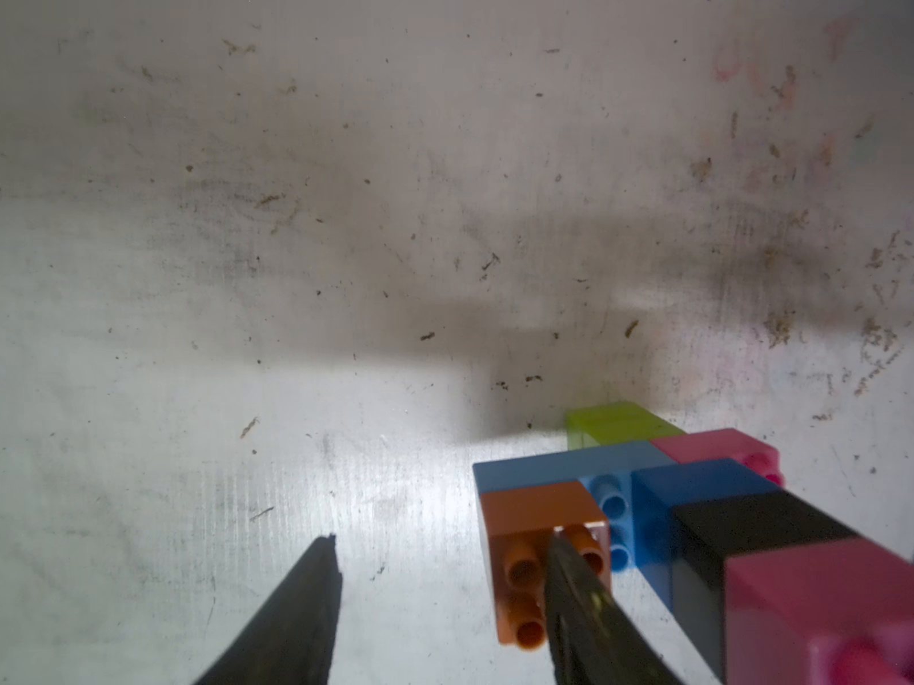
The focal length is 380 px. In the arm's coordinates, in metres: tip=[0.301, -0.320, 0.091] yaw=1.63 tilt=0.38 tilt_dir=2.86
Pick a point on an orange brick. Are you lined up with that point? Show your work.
Orange brick: at (526, 515)
Going straight down, the gripper lands at: (419, 442)
Gap right in the picture ≈ 0.023 m
Gap up in the picture ≈ 0.007 m (measured parallel to the ground, though from here the point appears below the landing spot)
Picture right, in the arm's axes = (cos(yaw), sin(yaw)) = (cos(1.63), sin(1.63)) = (-0.059, 0.998)
Picture up, in the arm's axes = (-sin(yaw), cos(yaw)) = (-0.998, -0.059)
Move = gap right * picture right + gap up * picture up = 0.023 * (-0.059, 0.998) + 0.007 * (-0.998, -0.059) = (-0.008, 0.023) m
New position = tip + move = (0.301, -0.320) + (-0.008, 0.023) = (0.293, -0.297) m
Distance to move = sqrt((-0.008)^2 + 0.023^2) = 0.024 m
Lined up (within 0.02 m)? 0.024 >= 0.02, so no
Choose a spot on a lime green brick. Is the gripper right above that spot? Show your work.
Lime green brick: at (610, 424)
Going straight down, the gripper lands at: (419, 442)
Gap right in the picture ≈ 0.079 m
Gap up in the picture ≈ 0.010 m
Picture right, in the arm's axes = (cos(yaw), sin(yaw)) = (cos(1.63), sin(1.63)) = (-0.059, 0.998)
Picture up, in the arm's axes = (-sin(yaw), cos(yaw)) = (-0.998, -0.059)
Move = gap right * picture right + gap up * picture up = 0.079 * (-0.059, 0.998) + 0.010 * (-0.998, -0.059) = (-0.015, 0.078) m
New position = tip + move = (0.301, -0.320) + (-0.015, 0.078) = (0.286, -0.242) m
Distance to move = sqrt((-0.015)^2 + 0.078^2) = 0.079 m
Lined up (within 0.02 m)? 0.079 >= 0.02, so no
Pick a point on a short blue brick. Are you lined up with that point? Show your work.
Short blue brick: at (682, 483)
Going straight down, the gripper lands at: (419, 442)
Gap right in the picture ≈ 0.069 m
Gap up in the picture ≈ 0.011 m (measured parallel to the ground, though from here the point appears below the landing spot)
Picture right, in the arm's axes = (cos(yaw), sin(yaw)) = (cos(1.63), sin(1.63)) = (-0.059, 0.998)
Picture up, in the arm's axes = (-sin(yaw), cos(yaw)) = (-0.998, -0.059)
Move = gap right * picture right + gap up * picture up = 0.069 * (-0.059, 0.998) + 0.011 * (-0.998, -0.059) = (-0.015, 0.068) m
New position = tip + move = (0.301, -0.320) + (-0.015, 0.068) = (0.286, -0.252) m
Distance to move = sqrt((-0.015)^2 + 0.068^2) = 0.070 m
Lined up (within 0.02 m)? 0.070 >= 0.02, so no
